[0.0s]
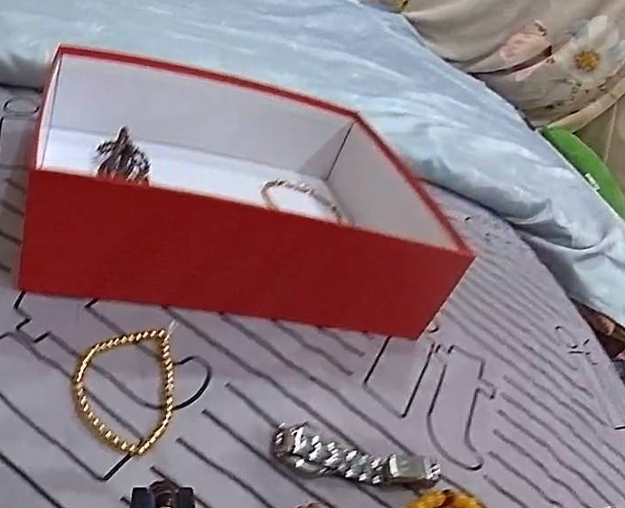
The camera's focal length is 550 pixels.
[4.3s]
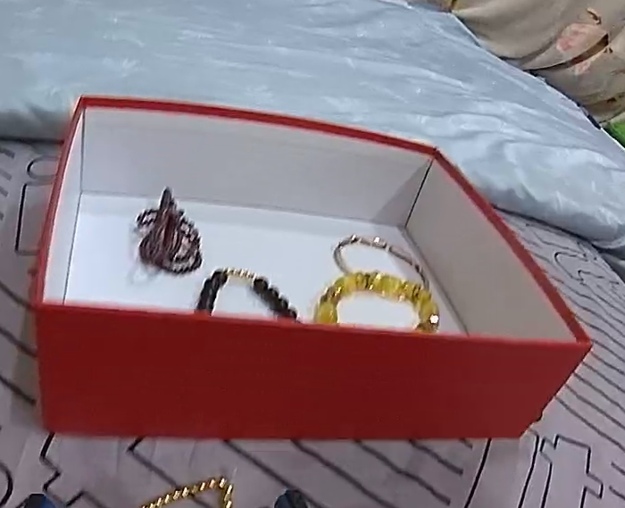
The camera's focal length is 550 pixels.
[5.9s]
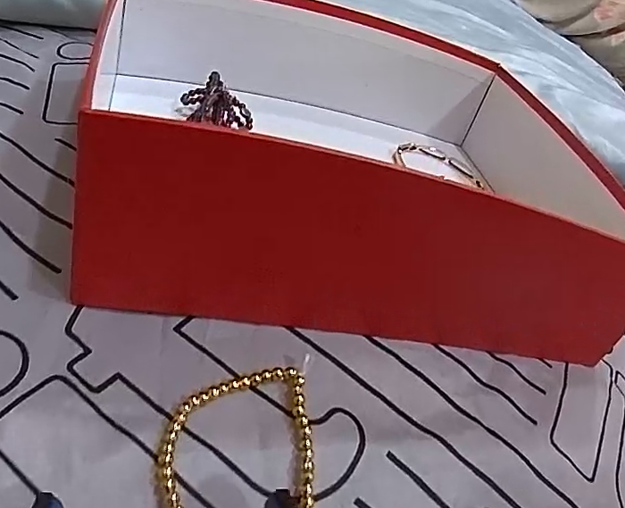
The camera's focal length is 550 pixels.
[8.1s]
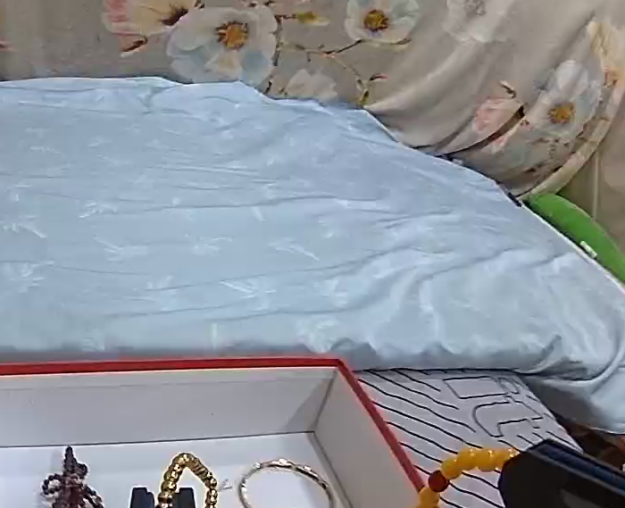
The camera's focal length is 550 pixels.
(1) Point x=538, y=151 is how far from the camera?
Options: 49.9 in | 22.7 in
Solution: 49.9 in
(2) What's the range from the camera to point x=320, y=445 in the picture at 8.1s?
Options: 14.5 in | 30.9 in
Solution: 14.5 in
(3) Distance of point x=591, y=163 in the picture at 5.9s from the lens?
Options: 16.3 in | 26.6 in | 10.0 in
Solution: 10.0 in
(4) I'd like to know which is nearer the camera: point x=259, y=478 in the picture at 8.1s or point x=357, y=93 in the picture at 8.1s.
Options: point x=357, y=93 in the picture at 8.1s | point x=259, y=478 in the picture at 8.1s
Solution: point x=259, y=478 in the picture at 8.1s
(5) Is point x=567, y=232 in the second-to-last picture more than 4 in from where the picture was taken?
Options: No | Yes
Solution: Yes
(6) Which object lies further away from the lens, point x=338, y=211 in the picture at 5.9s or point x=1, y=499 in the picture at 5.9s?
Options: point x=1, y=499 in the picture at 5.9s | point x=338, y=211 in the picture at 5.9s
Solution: point x=338, y=211 in the picture at 5.9s
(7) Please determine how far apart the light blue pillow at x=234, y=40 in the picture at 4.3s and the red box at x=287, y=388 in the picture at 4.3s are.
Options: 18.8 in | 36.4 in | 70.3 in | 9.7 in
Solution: 18.8 in
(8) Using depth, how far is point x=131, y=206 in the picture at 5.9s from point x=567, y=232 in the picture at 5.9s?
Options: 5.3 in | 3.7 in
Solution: 5.3 in
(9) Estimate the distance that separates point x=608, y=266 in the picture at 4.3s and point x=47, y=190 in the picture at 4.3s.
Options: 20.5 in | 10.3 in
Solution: 20.5 in
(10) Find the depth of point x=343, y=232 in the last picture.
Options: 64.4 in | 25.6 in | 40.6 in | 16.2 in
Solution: 25.6 in
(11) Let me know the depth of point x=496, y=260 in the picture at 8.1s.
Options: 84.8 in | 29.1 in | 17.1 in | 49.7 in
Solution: 29.1 in
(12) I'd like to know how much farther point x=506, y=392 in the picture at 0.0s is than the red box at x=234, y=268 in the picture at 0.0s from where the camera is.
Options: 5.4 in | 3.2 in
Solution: 3.2 in
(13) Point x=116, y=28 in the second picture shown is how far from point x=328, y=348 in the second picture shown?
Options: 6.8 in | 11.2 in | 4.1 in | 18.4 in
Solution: 18.4 in
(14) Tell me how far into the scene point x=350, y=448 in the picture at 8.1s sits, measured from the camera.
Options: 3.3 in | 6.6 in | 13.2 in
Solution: 13.2 in
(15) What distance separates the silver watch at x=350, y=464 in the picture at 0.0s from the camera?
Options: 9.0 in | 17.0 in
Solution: 9.0 in
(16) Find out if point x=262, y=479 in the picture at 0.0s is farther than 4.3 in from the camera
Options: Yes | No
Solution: Yes
